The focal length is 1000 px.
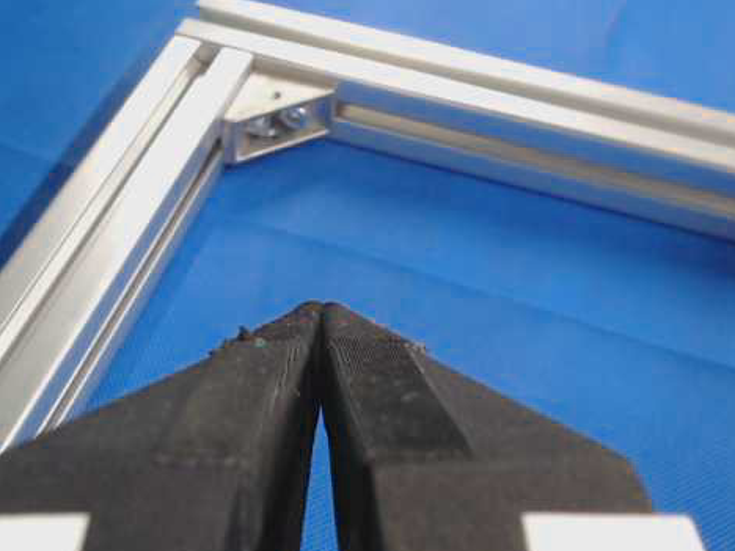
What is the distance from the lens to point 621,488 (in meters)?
0.08

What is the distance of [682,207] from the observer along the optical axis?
0.32 m

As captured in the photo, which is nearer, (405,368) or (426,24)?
(405,368)

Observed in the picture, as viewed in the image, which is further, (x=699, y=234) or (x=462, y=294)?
(x=699, y=234)

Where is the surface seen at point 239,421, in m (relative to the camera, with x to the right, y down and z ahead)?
(-0.012, 0.013, 0.090)

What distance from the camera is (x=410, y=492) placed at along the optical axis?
0.07m

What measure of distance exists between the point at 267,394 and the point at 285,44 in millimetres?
249

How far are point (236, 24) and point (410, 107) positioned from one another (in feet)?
0.22

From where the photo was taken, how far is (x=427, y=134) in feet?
1.09

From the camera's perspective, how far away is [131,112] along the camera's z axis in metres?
0.30

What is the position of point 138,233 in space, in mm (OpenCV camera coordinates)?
(-62, -12, 269)

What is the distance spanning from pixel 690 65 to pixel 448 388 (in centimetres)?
32.9

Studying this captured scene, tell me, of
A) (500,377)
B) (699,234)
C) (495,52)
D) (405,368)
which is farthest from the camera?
(495,52)

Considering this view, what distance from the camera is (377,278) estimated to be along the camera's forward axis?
0.30m

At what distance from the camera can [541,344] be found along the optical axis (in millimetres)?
290

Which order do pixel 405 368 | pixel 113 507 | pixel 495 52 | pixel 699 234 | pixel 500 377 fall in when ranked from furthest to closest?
pixel 495 52, pixel 699 234, pixel 500 377, pixel 405 368, pixel 113 507

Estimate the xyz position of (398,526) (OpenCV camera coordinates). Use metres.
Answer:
(0.002, 0.018, 0.072)

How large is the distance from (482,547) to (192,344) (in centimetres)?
21.4

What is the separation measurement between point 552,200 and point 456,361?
79mm

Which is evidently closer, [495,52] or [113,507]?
[113,507]

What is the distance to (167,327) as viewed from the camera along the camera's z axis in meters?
0.28

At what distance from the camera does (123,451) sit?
0.08 meters

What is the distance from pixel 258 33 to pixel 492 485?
287 mm
